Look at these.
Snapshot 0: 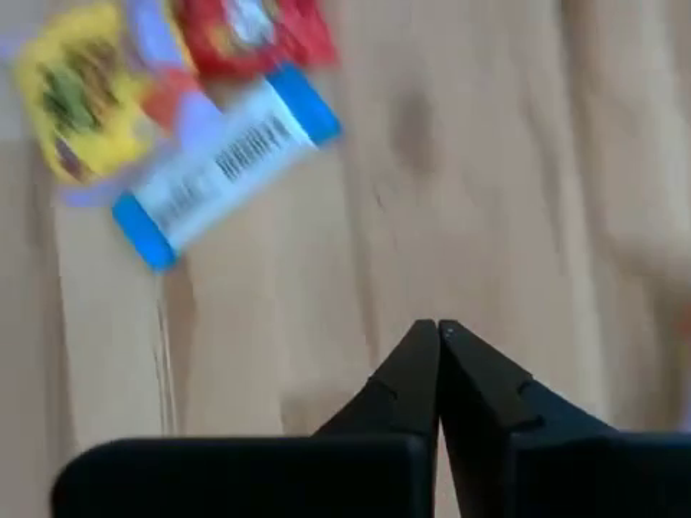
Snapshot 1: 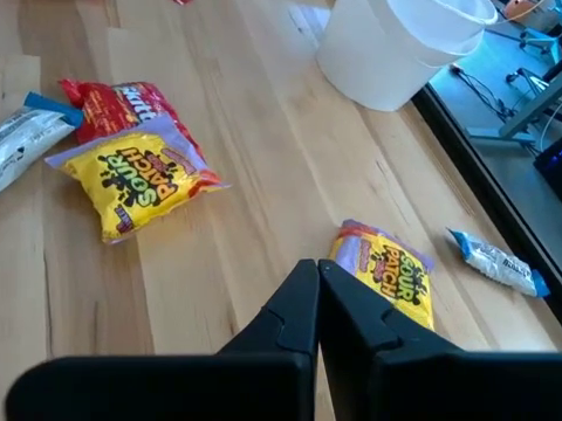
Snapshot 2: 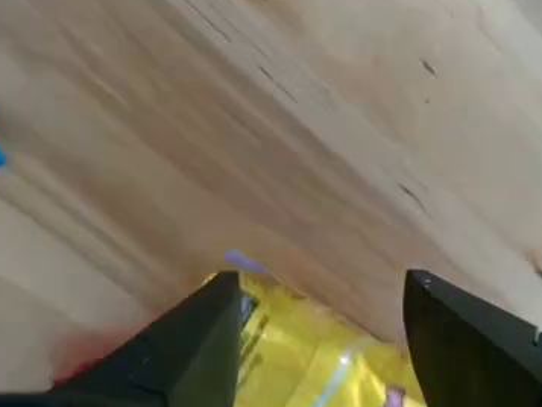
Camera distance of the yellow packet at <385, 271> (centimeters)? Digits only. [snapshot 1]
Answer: 24.2
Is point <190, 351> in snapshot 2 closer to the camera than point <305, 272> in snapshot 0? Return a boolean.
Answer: true
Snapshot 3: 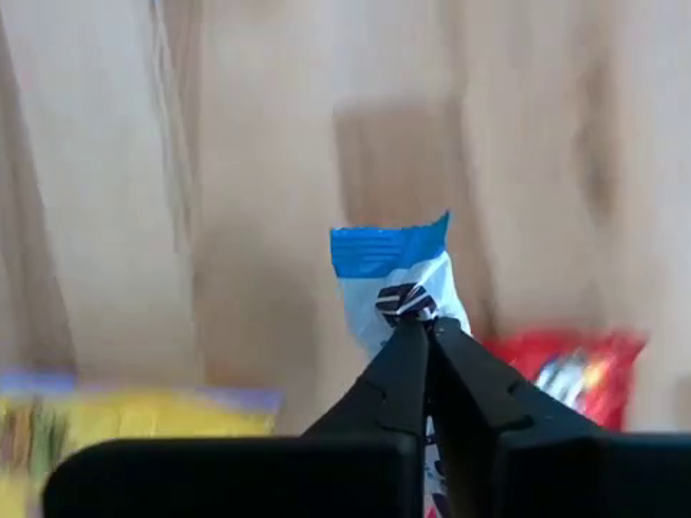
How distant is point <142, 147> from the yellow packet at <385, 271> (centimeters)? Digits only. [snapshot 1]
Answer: 16.6
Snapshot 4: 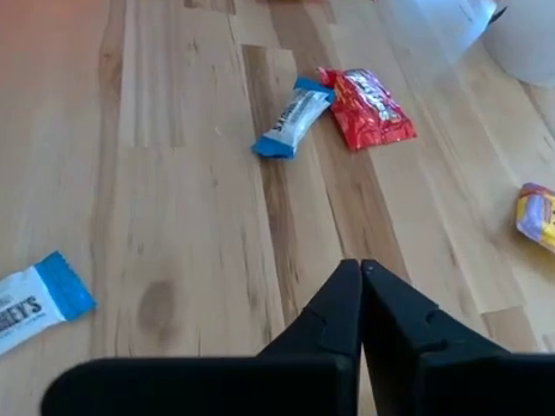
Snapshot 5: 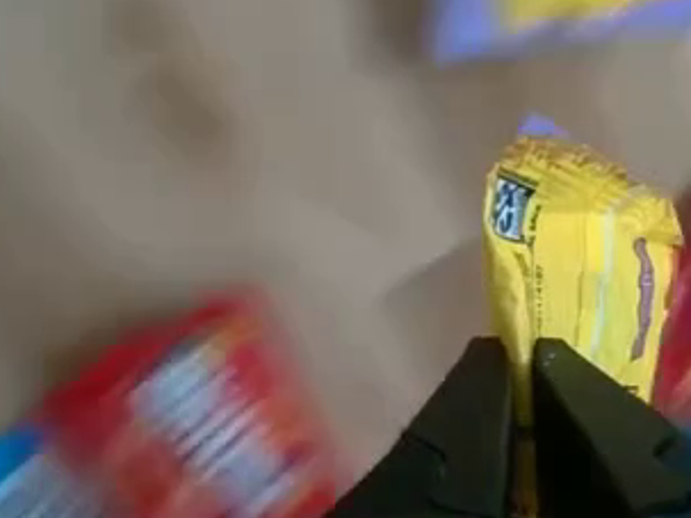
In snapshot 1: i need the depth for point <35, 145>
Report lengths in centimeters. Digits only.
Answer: 20.1
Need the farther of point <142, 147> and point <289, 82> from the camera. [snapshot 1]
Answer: point <289, 82>
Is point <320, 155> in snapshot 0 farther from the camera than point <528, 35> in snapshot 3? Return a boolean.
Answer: true
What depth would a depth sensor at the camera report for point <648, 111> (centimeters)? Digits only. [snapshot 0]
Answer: 17.6
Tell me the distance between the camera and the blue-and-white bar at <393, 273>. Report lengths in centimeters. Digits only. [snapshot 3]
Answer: 10.7
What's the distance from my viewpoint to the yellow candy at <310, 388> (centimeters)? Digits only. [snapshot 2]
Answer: 13.3
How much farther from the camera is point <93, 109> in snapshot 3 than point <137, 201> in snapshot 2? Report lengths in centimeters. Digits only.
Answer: 2.2
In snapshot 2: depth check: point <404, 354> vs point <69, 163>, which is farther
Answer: point <404, 354>
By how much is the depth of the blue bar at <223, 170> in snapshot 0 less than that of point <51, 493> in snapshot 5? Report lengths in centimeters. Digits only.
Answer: 3.0
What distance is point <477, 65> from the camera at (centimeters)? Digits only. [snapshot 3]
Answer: 13.9
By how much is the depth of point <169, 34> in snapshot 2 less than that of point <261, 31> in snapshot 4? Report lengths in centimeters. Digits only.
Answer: 23.6
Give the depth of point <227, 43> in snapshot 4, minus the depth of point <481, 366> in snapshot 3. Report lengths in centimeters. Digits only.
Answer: 25.2
